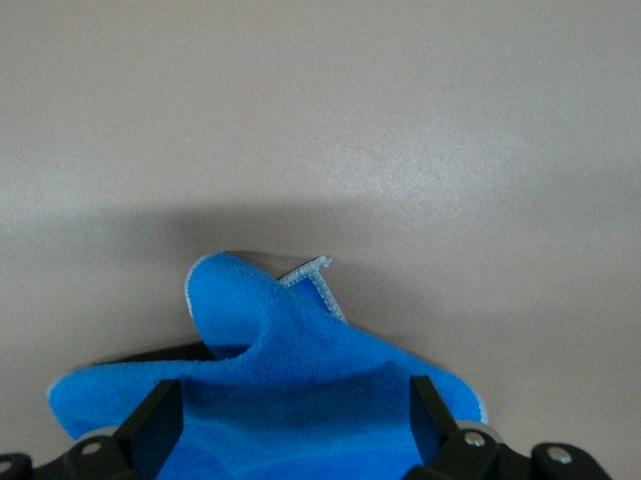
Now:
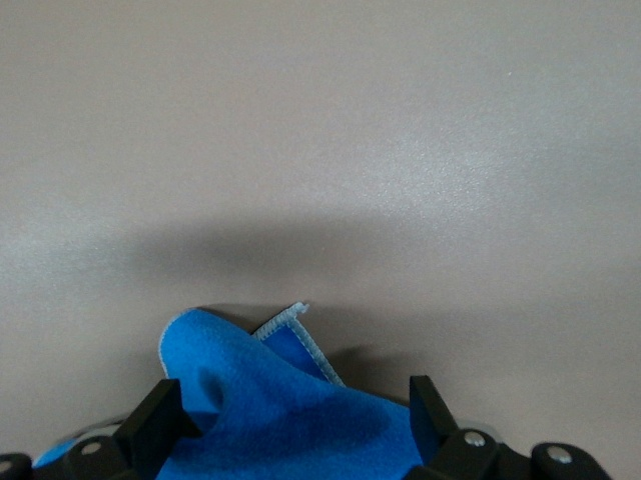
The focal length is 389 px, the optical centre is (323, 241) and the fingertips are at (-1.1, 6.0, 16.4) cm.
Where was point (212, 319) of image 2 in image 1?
[242, 262]
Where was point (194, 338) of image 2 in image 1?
[227, 274]
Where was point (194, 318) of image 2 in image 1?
[224, 259]
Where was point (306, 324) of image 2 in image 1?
[327, 278]
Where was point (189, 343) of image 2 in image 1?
[221, 278]
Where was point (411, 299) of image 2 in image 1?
[424, 264]
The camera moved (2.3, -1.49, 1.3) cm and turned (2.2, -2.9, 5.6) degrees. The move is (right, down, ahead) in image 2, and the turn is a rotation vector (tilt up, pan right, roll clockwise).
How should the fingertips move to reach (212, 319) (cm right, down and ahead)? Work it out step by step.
Match in image 1: (242, 262)
Lens distortion: small
With the camera's turn undone = (242, 262) rotated by (-2.2, 2.9, -5.6) degrees = (265, 284)
Parallax in x = 265 - 212 = 53 px
Pixels from centre = 265 - 323 = -58 px
Depth = (focal length · move right - pixels from centre · move ahead) / parallax = (389 · 2.3 - (-58) · 1.3) / 53 = (894.7 - (-75.4)) / 53 = 970.1 / 53 = 18.3 cm
Right of the camera = (x - centre x) · depth / focal length = (212 - 323) · 18.3 / 389 = -5.2 cm
Down from the camera = (y - centre y) · depth / focal length = (319 - 241) · 18.3 / 389 = 3.7 cm
Offset = (right, down, depth) - fingertips = (-5.2, 3.7, 18.3) - (-1.1, 6.0, 16.4) = (-4.1, -2.3, 1.9) cm
Between the fingers? no
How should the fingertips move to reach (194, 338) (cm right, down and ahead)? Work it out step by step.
Match in image 1: (227, 274)
Lens distortion: small
With the camera's turn undone = (227, 274) rotated by (-2.2, 2.9, -5.6) degrees = (252, 297)
Parallax in x = 252 - 194 = 58 px
Pixels from centre = 252 - 323 = -71 px
Depth = (focal length · move right - pixels from centre · move ahead) / parallax = (389 · 2.3 - (-71) · 1.3) / 58 = (894.7 - (-92.3)) / 58 = 987 / 58 = 17.0 cm
Right of the camera = (x - centre x) · depth / focal length = (194 - 323) · 17.0 / 389 = -5.6 cm
Down from the camera = (y - centre y) · depth / focal length = (338 - 241) · 17.0 / 389 = 4.2 cm
Offset = (right, down, depth) - fingertips = (-5.6, 4.2, 17.0) - (-1.1, 6.0, 16.4) = (-4.5, -1.8, 0.6) cm
Between the fingers? maybe
